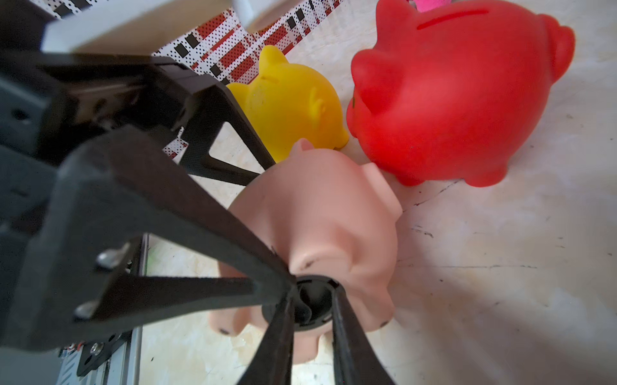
the red piggy bank at column 457, row 74 lateral offset from jaws: right by 0.07 meters
the pale pink piggy bank at column 320, row 207 target offset from the gripper tips: right by 0.00 meters; up by 0.04 meters; forward by 0.03 meters
the red piggy bank at column 457, row 74 axial distance ahead of gripper: 0.06 meters
